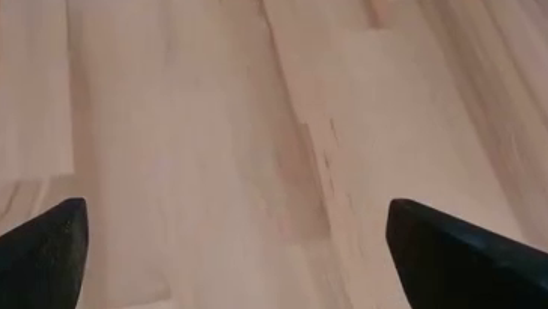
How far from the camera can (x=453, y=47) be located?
35.8 cm

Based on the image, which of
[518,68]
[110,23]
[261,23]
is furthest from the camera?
[518,68]

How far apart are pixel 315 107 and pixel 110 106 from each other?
0.423 ft

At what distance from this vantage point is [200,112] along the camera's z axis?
11.79 inches

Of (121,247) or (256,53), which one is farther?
(256,53)

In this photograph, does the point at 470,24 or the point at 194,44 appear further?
the point at 470,24

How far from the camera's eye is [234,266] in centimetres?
26.4

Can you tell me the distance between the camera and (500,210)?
1.014 ft

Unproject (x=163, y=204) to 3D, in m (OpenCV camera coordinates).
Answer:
(-0.063, 0.028, 0.270)

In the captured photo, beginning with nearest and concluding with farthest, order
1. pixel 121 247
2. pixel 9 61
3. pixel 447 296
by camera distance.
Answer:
pixel 447 296, pixel 121 247, pixel 9 61

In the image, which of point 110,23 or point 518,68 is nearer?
point 110,23

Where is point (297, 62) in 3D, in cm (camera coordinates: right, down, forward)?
(1.4, -6.1, 32.9)

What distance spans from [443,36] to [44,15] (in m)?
0.279

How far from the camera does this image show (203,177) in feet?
0.926

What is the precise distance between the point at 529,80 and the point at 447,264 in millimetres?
308

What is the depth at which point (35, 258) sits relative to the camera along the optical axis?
2.93 inches

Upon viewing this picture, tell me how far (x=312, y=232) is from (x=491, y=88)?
0.165m

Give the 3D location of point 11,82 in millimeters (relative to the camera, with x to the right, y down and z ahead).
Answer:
(-165, -45, 284)

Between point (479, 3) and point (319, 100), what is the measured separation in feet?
0.514

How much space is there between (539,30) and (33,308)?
0.398 meters

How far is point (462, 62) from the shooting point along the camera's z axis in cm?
35.3

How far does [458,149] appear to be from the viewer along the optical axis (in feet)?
1.056

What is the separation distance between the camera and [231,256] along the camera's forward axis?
266 mm
